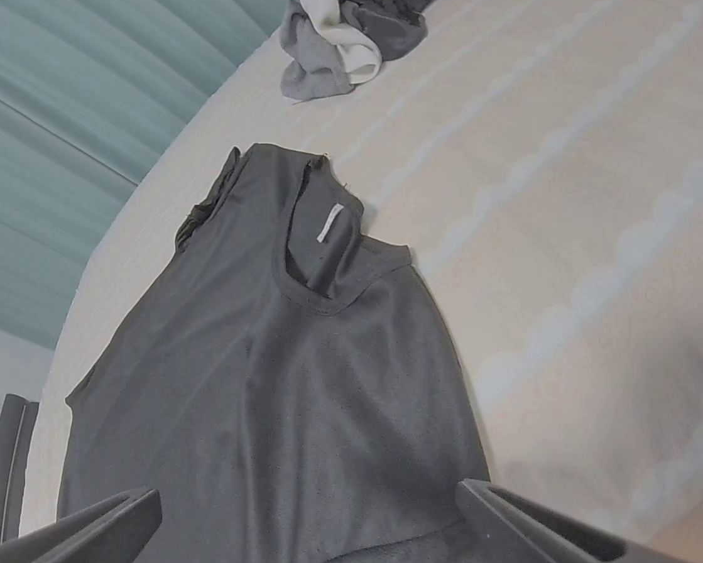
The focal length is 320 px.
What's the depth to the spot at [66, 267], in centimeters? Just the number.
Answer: 154.4
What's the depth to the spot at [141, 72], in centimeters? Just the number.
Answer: 114.5
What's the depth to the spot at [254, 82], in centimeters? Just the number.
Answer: 72.9
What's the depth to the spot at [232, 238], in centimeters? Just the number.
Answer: 33.0
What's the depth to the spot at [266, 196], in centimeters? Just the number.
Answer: 32.1
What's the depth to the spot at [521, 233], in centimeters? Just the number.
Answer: 16.1
